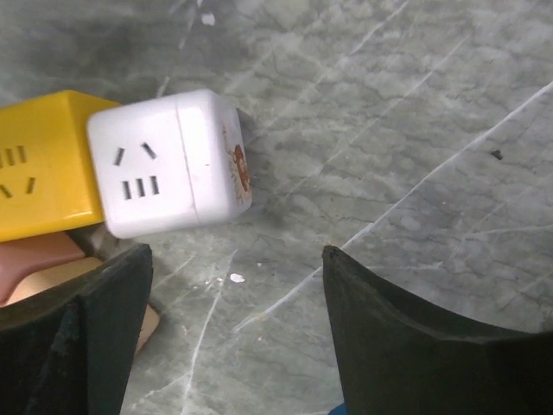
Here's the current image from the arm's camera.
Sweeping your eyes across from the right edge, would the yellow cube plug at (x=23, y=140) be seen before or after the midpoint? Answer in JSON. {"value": "after"}
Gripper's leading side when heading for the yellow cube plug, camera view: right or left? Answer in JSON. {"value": "left"}
